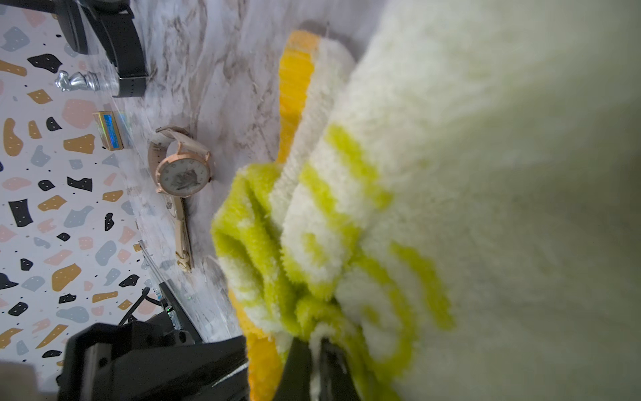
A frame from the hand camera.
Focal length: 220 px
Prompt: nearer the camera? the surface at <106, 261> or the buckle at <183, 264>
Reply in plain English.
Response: Of the surface at <106, 261> and the buckle at <183, 264>, the one in front from the camera's view is the buckle at <183, 264>.

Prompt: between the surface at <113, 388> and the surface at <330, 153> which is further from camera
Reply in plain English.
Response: Between the surface at <113, 388> and the surface at <330, 153>, the object deeper in the scene is the surface at <113, 388>.

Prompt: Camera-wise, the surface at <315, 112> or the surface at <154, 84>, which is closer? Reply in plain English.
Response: Measured from the camera, the closer of the surface at <315, 112> and the surface at <154, 84> is the surface at <315, 112>.

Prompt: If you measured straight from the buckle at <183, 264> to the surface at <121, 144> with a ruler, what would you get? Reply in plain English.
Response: Measured point to point, the buckle at <183, 264> and the surface at <121, 144> are 28 centimeters apart.

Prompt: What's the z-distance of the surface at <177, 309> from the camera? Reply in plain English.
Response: The depth of the surface at <177, 309> is 41 centimeters.

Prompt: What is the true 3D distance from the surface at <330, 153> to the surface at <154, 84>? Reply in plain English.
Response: Measured point to point, the surface at <330, 153> and the surface at <154, 84> are 21 centimeters apart.

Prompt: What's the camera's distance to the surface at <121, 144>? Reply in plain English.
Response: The surface at <121, 144> sits 39 centimeters from the camera.

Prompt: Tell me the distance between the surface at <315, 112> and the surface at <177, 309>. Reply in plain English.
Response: The distance from the surface at <315, 112> to the surface at <177, 309> is 48 centimeters.

